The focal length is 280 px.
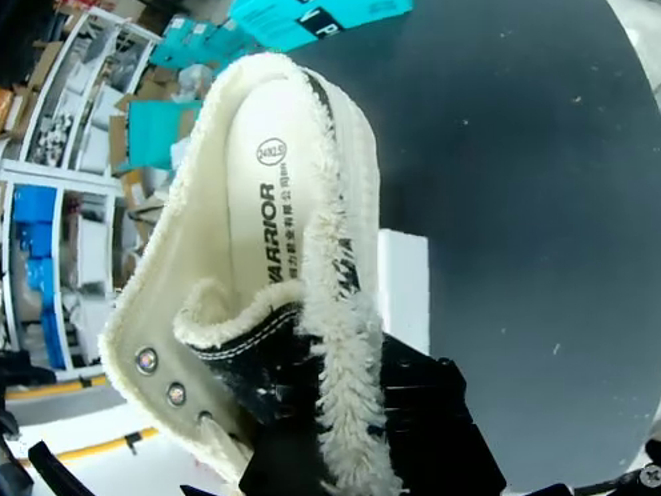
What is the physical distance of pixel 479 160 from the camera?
0.293m

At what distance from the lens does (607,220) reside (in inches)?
8.14

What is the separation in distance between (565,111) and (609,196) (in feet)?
0.400

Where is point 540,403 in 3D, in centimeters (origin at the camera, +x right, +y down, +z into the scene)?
(25.3, 20.3, 24.0)

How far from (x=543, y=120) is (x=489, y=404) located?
14.46 inches

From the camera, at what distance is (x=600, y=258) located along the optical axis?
0.696ft

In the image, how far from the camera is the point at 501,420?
0.868 ft

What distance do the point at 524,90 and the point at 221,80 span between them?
1.172 ft

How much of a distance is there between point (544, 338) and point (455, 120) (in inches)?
11.57

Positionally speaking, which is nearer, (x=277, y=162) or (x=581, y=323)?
(x=277, y=162)

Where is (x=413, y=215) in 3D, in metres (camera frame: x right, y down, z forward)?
(0.102, -0.040, 0.336)

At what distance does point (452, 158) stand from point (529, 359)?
0.268 m

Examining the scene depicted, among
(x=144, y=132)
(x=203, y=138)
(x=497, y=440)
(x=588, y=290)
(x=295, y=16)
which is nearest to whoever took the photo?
(x=203, y=138)

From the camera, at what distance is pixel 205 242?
0.369 ft

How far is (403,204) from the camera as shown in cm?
34.3

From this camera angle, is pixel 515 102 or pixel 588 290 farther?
pixel 515 102

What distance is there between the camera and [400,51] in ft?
1.132

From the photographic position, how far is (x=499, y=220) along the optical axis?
281mm

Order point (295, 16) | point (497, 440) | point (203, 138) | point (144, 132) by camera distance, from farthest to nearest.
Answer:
point (144, 132) > point (295, 16) > point (497, 440) > point (203, 138)

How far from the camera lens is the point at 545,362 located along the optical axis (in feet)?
0.798

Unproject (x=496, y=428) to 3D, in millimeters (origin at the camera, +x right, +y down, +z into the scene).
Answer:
(206, 244, 267)

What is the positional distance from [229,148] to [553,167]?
33.4 cm

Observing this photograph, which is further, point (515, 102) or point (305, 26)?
point (305, 26)
